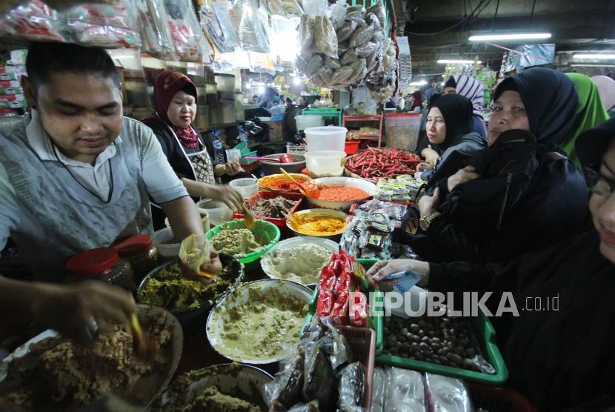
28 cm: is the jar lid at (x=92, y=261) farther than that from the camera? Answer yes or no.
Yes
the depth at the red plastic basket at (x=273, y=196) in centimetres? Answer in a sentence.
Judging by eye, the red plastic basket at (x=273, y=196) is 167.4 cm from the camera.
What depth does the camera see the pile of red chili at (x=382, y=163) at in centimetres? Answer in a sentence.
The distance from the camera to the pile of red chili at (x=382, y=163) is 215.1 cm.
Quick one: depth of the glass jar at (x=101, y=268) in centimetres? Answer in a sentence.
The camera's distance to the glass jar at (x=101, y=268) comes out to 70.5 cm.
